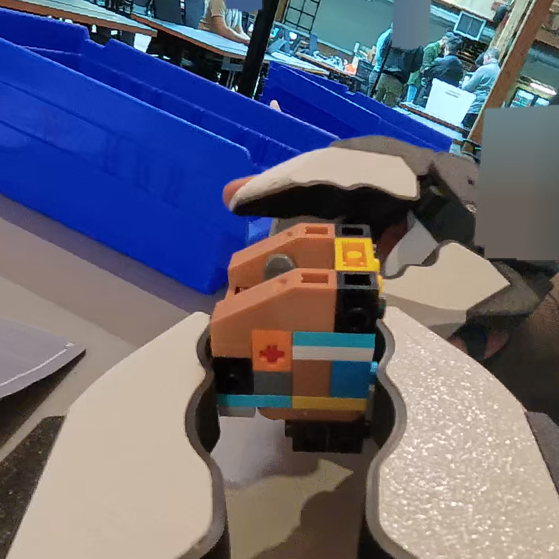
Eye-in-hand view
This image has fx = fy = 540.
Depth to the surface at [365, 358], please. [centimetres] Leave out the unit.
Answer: 10.7
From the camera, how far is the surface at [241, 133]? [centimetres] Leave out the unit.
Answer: 53.4
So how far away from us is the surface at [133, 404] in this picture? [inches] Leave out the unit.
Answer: 3.7
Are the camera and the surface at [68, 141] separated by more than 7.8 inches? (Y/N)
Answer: Y
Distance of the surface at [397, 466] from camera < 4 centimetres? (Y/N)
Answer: N
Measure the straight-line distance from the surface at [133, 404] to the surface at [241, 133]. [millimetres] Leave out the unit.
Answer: 465
